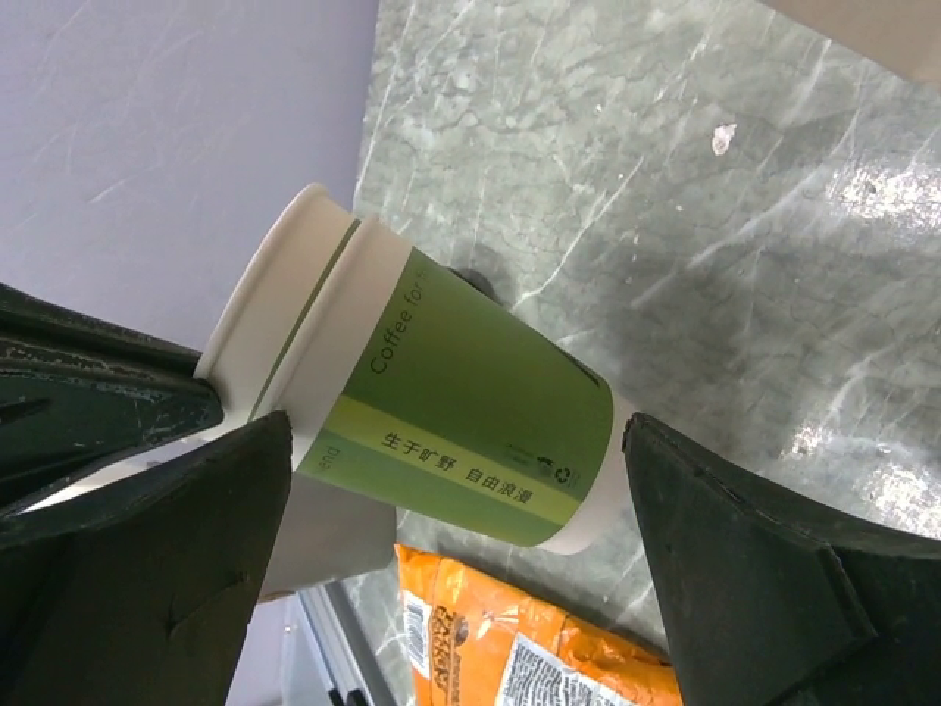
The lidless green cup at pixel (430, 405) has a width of 6.7 cm.
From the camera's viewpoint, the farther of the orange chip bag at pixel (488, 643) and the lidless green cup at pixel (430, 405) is the orange chip bag.
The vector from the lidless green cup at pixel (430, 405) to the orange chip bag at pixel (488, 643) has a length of 17.1 cm.
